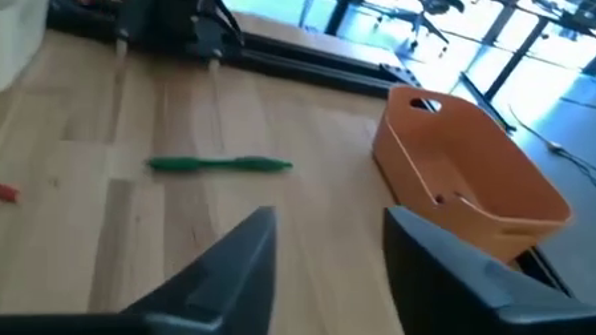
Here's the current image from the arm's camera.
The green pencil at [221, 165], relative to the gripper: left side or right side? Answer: Left.
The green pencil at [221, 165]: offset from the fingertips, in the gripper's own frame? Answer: 8.0 cm left, 9.8 cm down, 27.3 cm forward.
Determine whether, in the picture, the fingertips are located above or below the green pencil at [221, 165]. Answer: Below.
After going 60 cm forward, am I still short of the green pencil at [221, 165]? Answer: No.
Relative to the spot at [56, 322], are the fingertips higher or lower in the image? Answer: Higher.
